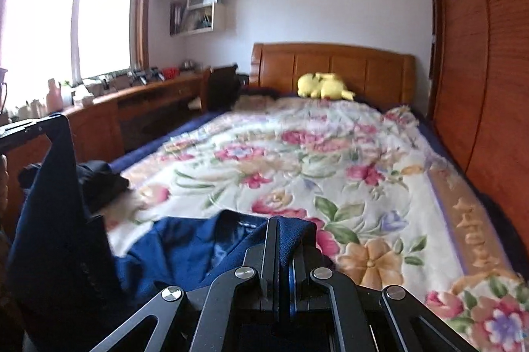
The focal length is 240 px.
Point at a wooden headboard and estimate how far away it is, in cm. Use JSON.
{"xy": [382, 76], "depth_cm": 171.4}
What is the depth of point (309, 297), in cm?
7.3
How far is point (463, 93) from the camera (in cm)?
88.3
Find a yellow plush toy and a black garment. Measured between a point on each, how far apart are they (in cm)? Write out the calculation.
Yellow plush toy: at (321, 85), depth ≈ 173.2 cm
Black garment: at (102, 184), depth ≈ 56.5 cm
Gap across the image ≈ 108.2 cm
Depth gap = 173.2 − 56.5 = 116.7 cm
Straight-line distance = √(gap across the image² + depth gap²) = √(108.2² + 116.7²) = 159.1 cm
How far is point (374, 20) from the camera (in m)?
1.579
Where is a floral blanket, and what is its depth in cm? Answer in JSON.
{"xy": [444, 248], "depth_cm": 44.5}
